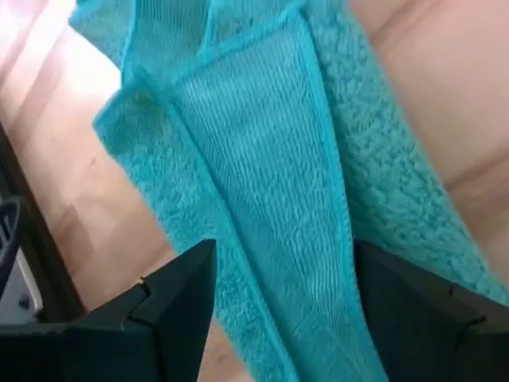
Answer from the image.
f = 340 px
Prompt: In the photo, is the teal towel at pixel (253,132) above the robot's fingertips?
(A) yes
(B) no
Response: (A)

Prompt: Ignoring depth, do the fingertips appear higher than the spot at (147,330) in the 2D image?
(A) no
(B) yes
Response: (B)

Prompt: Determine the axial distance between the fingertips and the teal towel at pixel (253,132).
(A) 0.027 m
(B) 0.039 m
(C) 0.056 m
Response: (B)

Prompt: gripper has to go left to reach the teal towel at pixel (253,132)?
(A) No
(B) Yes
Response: (B)

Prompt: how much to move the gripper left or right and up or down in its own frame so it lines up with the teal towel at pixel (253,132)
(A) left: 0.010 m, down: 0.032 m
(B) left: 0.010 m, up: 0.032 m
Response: (B)

